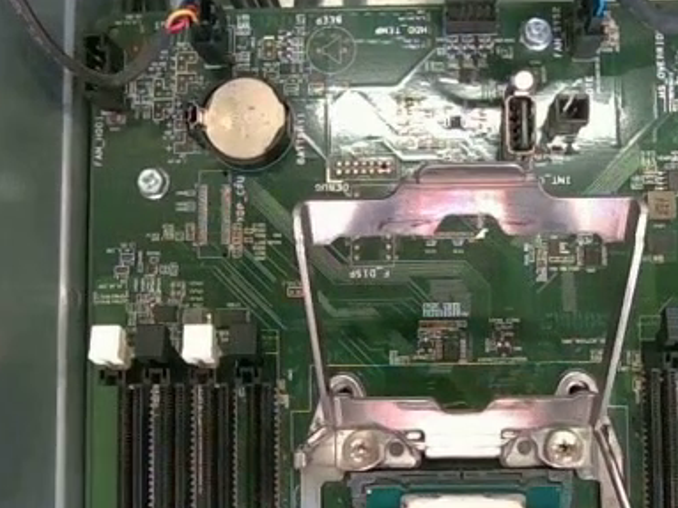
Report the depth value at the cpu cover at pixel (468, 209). 16.8 cm
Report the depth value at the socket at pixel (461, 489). 15.5 cm
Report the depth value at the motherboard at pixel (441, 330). 16.6 cm
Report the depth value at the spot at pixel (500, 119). 17.1 cm
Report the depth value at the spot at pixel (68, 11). 18.0 cm
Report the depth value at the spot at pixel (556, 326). 16.2 cm
